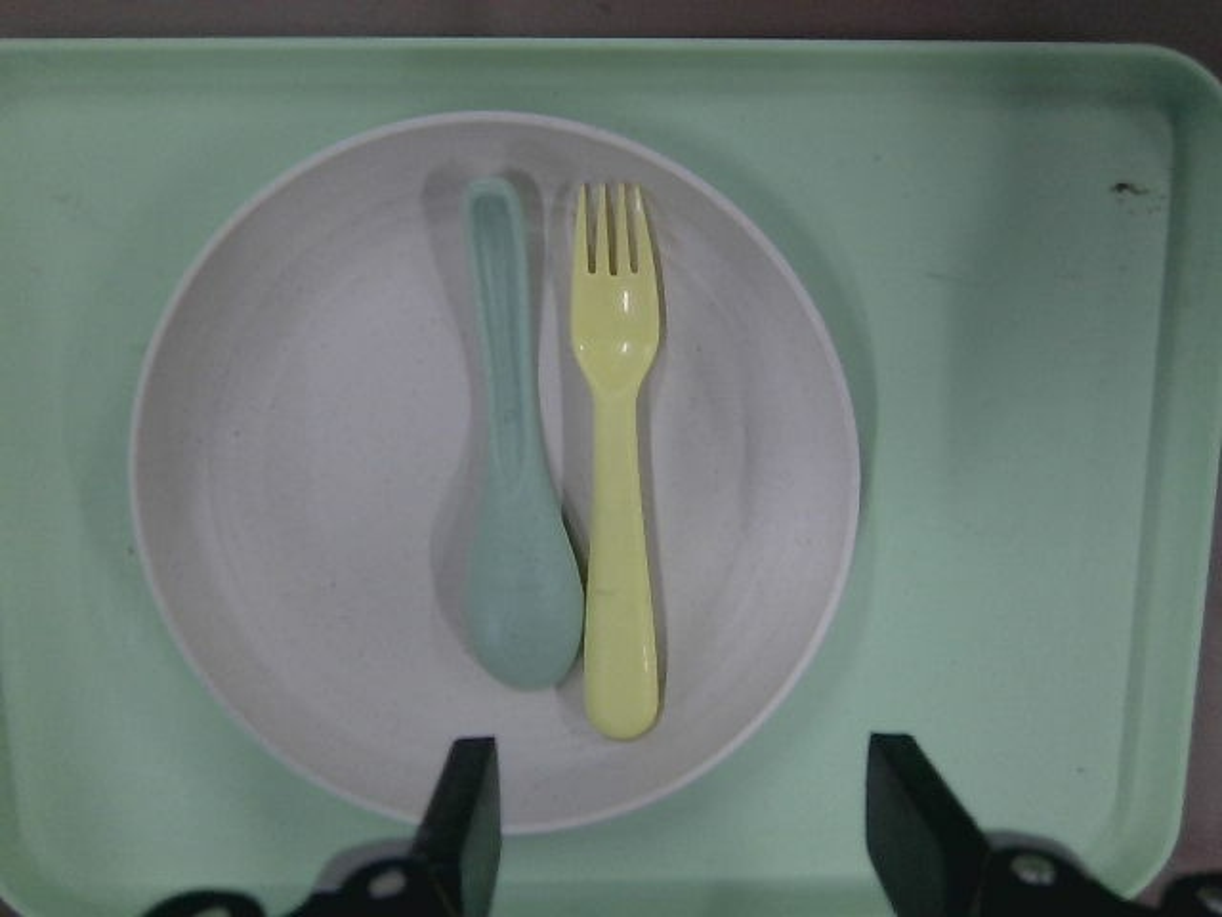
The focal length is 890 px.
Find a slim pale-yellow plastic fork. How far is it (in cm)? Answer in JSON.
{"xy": [617, 310], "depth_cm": 25.4}
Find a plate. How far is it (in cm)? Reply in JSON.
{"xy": [308, 421], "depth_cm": 26.2}
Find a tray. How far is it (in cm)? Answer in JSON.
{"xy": [995, 214], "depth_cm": 26.4}
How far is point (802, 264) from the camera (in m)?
0.264
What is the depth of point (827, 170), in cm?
26.0
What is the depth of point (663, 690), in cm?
28.0
